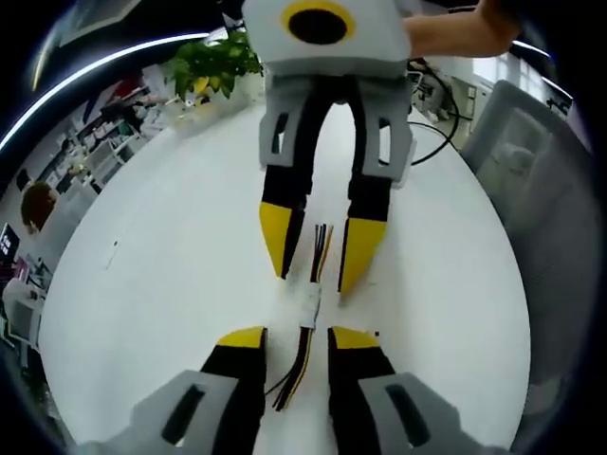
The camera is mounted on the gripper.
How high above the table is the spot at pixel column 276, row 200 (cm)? 7.5
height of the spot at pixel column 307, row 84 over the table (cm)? 12.8
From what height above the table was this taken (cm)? 14.7
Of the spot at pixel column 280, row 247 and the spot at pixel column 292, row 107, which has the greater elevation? spot at pixel column 292, row 107
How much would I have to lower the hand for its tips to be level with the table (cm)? 2.0
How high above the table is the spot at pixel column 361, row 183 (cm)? 8.1
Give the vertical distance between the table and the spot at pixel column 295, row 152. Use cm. 9.4
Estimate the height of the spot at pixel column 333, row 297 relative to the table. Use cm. 0.0
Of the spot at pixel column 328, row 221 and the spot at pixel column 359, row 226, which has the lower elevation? spot at pixel column 328, row 221
